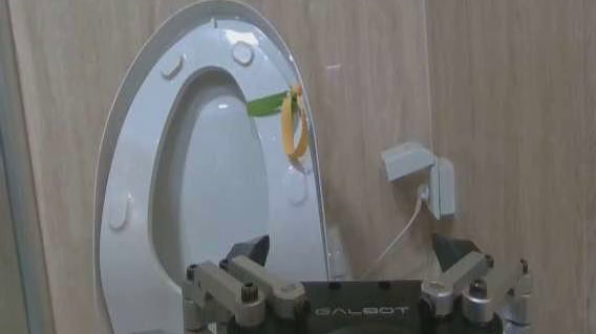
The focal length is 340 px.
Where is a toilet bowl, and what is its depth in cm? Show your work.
Position in the image: (199, 178)
Edges: (97, 186), (322, 214)
Apparent span = sqrt((322 - 97)**2 + (214 - 186)**2) = 227 px
Physical span ~ 37.7 cm
Depth = focal length * physical span / apparent span = 340 * 37.7 / 227 = 56.5 cm
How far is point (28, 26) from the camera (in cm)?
89.4
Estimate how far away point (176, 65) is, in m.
0.60
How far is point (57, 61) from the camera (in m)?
0.90
